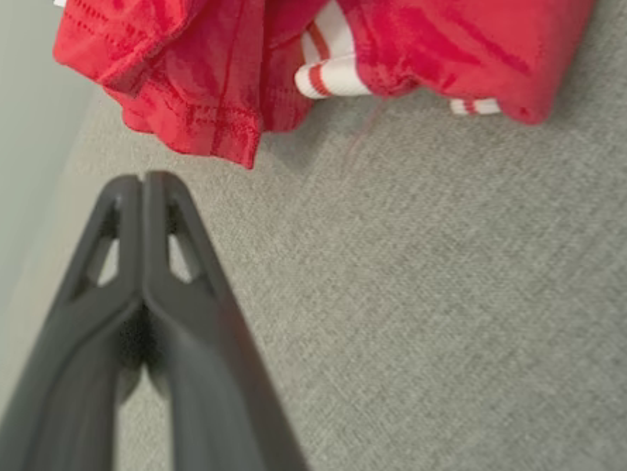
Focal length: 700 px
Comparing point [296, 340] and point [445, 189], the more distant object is point [296, 340].
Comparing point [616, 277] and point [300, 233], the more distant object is point [300, 233].
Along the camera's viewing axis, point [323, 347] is 0.202 m out.
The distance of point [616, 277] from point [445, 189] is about 0.041 m.
